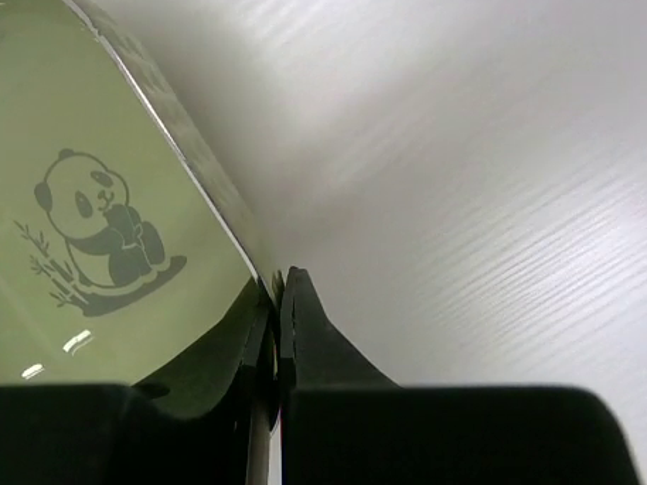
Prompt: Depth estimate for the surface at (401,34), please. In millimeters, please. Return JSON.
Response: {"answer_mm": 165}

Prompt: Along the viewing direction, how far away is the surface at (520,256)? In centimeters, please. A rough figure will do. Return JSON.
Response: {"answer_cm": 19}

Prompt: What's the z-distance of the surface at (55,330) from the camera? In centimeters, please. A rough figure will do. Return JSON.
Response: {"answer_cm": 19}

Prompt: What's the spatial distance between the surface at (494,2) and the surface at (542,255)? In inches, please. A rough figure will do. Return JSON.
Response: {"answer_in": 3}

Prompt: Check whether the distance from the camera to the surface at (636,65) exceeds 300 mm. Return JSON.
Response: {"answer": false}

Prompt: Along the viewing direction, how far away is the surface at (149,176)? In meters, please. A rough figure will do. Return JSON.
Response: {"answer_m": 0.17}

